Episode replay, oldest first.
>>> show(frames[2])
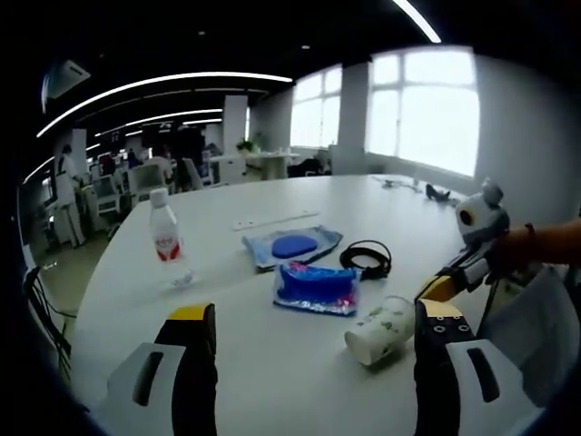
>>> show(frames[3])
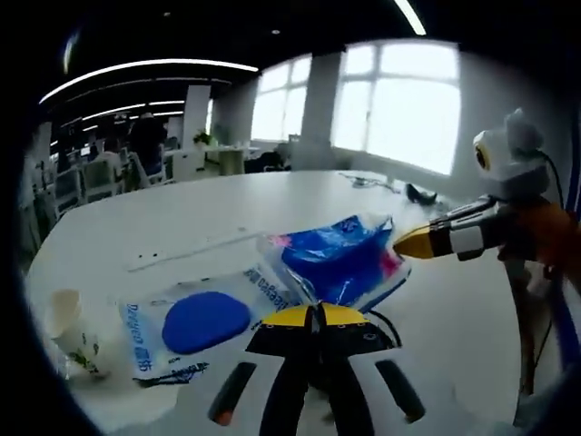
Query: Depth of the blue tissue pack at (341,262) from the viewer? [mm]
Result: That's 154 mm.
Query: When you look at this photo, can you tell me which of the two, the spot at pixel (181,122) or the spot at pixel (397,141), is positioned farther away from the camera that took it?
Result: The spot at pixel (181,122) is more distant.
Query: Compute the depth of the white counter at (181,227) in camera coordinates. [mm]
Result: I'd estimate 367 mm.
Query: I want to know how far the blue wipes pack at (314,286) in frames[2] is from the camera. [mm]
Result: About 296 mm.
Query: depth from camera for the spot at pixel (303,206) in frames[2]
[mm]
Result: That's 713 mm.
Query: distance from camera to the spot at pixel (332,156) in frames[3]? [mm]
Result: Approximately 1602 mm.
